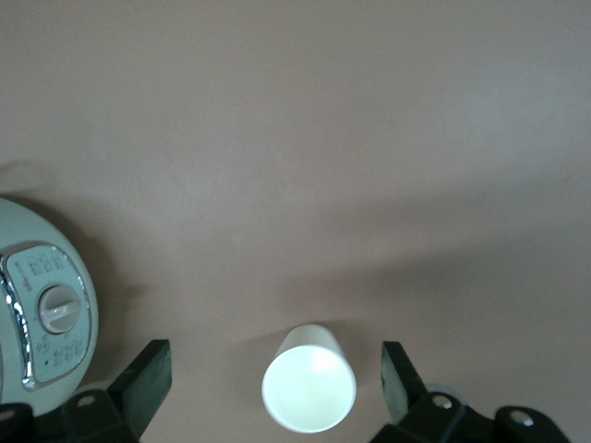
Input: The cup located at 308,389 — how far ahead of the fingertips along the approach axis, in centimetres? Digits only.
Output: 12.4
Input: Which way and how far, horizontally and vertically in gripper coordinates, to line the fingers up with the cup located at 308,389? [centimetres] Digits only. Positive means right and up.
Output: [1.9, -8.5]
